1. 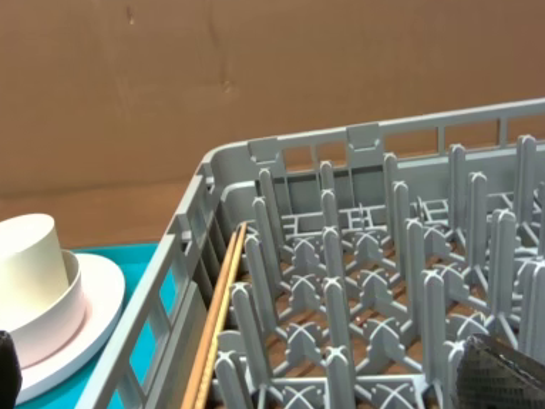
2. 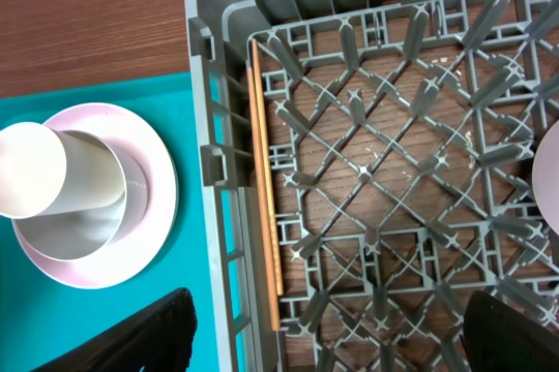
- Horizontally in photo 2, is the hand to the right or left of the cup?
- right
